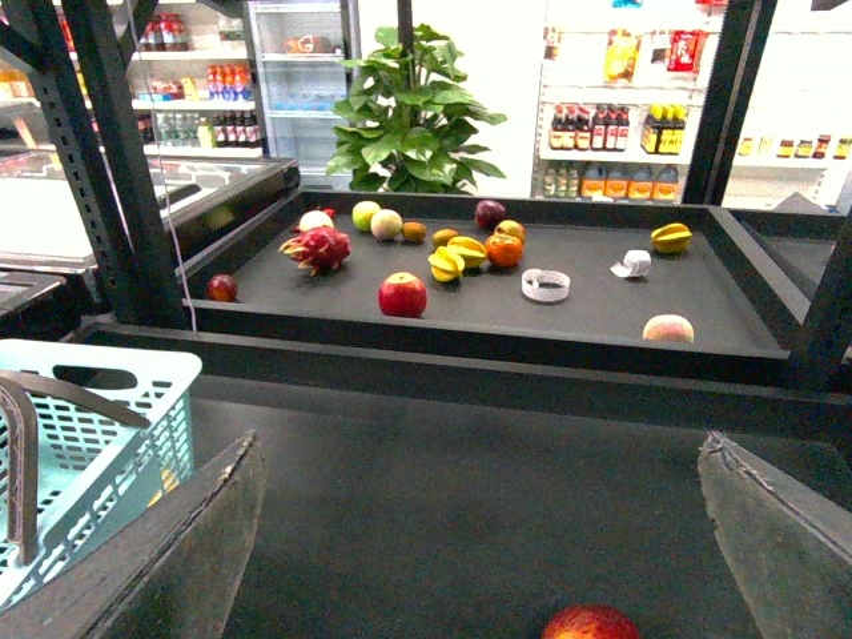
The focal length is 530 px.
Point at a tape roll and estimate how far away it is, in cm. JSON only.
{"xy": [557, 282], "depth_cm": 111.3}
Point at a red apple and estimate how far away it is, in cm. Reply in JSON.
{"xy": [401, 292], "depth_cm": 99.0}
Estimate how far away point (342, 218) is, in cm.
152.8
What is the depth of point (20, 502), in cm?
35.8
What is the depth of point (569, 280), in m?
1.11
